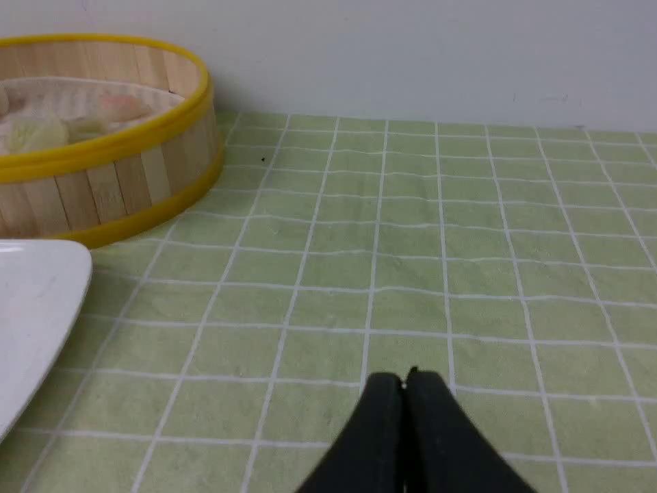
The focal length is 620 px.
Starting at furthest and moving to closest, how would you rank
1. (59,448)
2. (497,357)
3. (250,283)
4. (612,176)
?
(612,176) → (250,283) → (497,357) → (59,448)

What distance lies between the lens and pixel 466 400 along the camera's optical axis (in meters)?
0.31

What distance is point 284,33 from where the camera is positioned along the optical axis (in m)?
0.58

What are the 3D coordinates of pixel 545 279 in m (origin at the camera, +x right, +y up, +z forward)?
(0.141, -0.022, 0.394)

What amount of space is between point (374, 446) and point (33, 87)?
605 mm

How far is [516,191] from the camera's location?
490mm

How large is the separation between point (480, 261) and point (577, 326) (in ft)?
0.27

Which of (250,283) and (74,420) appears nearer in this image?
(74,420)

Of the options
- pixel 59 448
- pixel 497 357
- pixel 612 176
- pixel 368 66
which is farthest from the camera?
pixel 368 66

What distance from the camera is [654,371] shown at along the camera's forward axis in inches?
12.76

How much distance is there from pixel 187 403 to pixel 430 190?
0.26 meters

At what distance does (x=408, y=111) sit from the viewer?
0.60 meters

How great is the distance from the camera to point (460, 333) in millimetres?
353

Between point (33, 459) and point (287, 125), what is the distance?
0.38 meters

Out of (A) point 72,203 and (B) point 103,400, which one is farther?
(A) point 72,203

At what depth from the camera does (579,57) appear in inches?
21.72

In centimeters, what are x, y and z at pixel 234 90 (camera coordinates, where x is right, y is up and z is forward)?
(-9.1, 15.2, 61.9)

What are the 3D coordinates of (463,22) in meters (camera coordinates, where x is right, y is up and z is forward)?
(0.120, 0.199, 0.549)

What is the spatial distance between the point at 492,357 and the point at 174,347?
17.7 centimetres

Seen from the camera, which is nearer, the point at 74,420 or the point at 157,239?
the point at 74,420

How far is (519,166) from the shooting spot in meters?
0.53

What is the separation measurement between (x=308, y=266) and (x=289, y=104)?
0.846 feet

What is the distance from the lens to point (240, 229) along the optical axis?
0.45 meters
